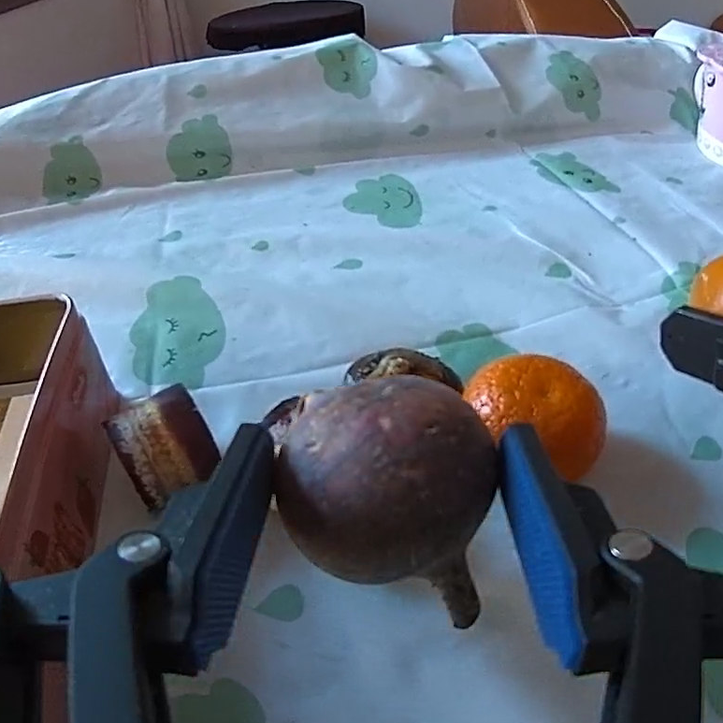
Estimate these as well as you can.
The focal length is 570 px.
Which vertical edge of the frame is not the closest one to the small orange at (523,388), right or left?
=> left
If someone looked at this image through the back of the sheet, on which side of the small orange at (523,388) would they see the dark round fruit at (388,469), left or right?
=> right
